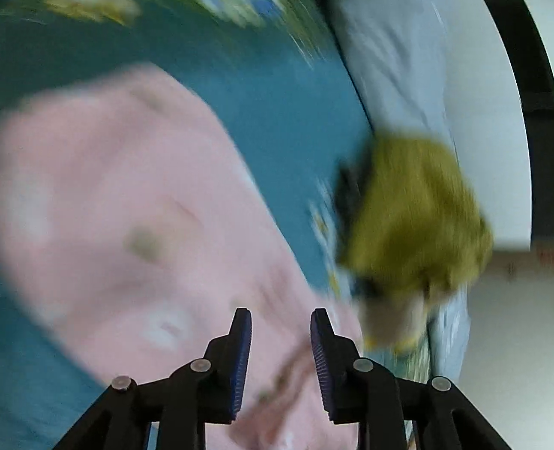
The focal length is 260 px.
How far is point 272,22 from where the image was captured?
1.157 ft

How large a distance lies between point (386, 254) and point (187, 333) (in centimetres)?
34.4

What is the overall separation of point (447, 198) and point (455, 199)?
0.052ft

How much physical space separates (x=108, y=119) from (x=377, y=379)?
0.858ft

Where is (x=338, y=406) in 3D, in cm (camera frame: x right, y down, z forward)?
(1.9, 5.4, 6.4)

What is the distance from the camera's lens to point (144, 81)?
21.8 centimetres

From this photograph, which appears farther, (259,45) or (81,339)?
(259,45)

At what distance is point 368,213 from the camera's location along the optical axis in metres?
0.42

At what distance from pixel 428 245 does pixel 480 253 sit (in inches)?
5.08

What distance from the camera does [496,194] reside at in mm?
1132

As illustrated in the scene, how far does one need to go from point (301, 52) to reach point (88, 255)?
44.8cm

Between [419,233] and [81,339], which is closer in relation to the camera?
[81,339]

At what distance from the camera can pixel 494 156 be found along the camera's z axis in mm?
1063

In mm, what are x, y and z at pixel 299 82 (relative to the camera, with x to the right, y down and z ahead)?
(37, -237, 391)

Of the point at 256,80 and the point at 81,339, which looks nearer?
the point at 81,339

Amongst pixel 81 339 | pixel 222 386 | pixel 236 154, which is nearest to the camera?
pixel 222 386

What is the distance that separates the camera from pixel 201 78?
269mm

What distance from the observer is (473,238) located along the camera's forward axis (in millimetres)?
397

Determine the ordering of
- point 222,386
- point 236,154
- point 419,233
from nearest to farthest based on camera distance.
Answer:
point 222,386, point 236,154, point 419,233

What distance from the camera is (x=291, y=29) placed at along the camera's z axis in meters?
0.39

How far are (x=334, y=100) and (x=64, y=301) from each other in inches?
20.09

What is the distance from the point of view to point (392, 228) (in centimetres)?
41.8

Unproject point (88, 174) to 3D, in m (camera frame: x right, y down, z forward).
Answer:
(-0.153, -0.045, 0.174)
